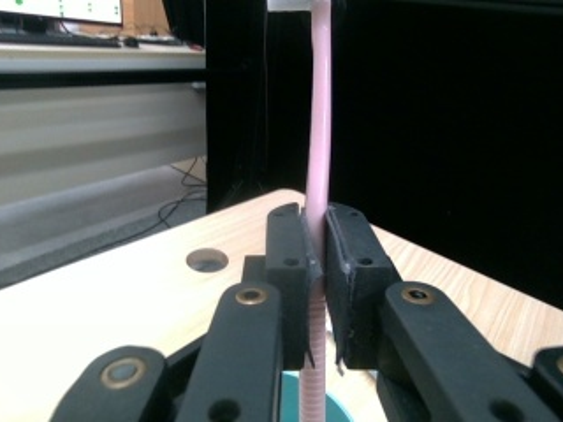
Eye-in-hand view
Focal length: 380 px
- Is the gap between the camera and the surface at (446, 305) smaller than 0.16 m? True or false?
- true
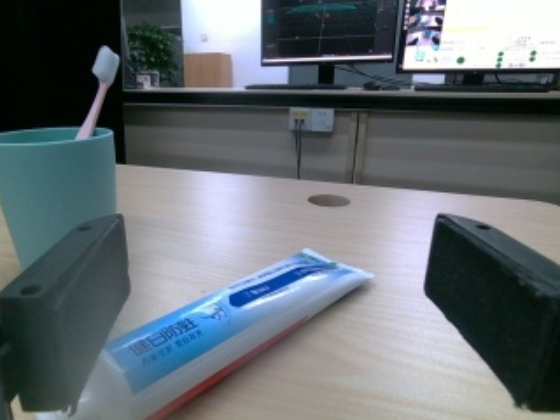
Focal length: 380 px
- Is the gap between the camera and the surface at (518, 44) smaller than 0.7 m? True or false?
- false
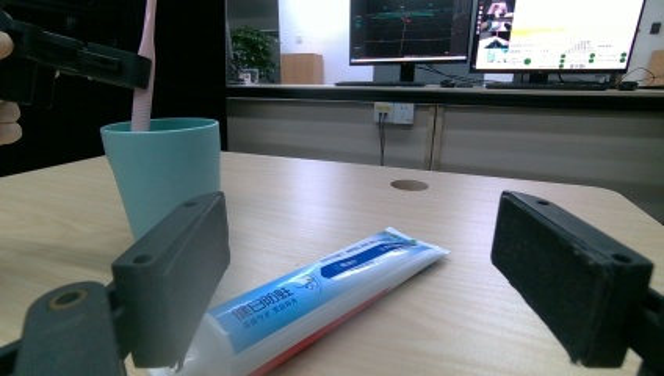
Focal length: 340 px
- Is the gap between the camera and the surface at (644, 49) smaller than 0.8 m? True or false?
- false
